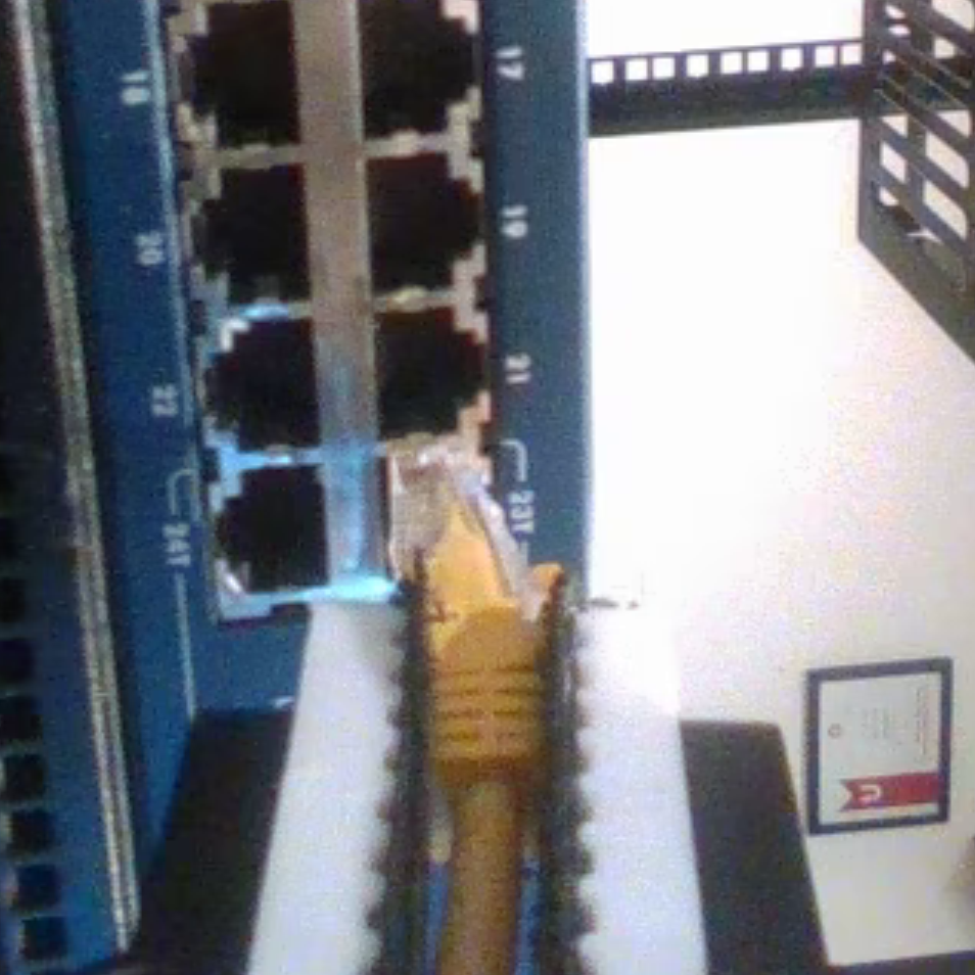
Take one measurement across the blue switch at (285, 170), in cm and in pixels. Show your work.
Actual size ~ 4.4 cm
Opposite edges: (68, 187), (588, 147)
Size in pixels = sqrt((588 - 68)**2 + (187 - 147)**2) = 522 px
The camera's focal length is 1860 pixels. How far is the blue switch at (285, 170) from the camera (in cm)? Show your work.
Depth = focal length * actual size / size in pixels = 1860 * 4.4 / 522 = 15.7 cm
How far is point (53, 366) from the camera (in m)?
0.15
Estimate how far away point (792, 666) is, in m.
2.79
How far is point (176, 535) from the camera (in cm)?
16.5
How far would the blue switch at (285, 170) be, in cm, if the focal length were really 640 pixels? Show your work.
Depth = focal length * actual size / size in pixels = 640 * 4.4 / 522 = 5.4 cm
